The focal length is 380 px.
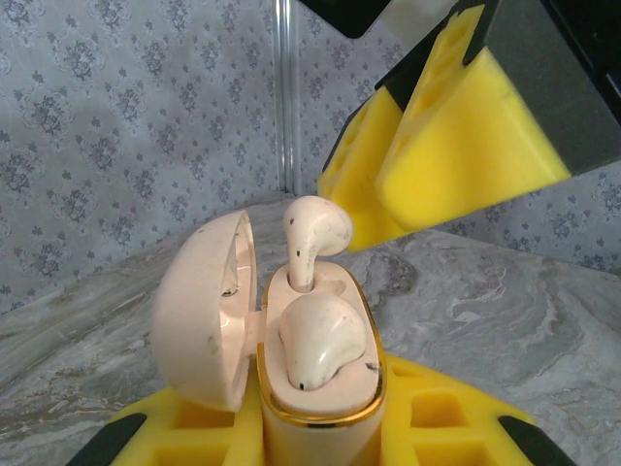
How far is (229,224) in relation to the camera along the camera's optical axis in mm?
79

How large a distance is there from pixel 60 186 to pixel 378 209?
0.57 m

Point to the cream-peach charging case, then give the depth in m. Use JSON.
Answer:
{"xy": [315, 408], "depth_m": 0.058}

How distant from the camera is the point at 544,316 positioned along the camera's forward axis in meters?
0.48

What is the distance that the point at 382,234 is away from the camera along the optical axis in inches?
4.63

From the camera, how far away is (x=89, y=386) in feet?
1.25

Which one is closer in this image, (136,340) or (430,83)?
(430,83)

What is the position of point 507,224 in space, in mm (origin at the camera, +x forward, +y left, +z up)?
(712, -362, 17)

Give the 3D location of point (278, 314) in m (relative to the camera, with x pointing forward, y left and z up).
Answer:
(0.076, 0.007, -0.016)

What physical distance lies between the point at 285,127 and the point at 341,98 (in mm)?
154

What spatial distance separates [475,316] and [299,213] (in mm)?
459

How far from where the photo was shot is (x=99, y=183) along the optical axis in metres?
0.58

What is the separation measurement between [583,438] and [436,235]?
400mm

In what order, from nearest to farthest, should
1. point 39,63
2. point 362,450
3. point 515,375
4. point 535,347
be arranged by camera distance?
point 362,450 → point 515,375 → point 535,347 → point 39,63

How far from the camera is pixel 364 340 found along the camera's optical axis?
0.07 meters

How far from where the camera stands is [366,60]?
750mm

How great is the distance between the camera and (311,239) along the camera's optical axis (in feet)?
0.28

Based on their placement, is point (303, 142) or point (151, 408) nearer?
point (151, 408)
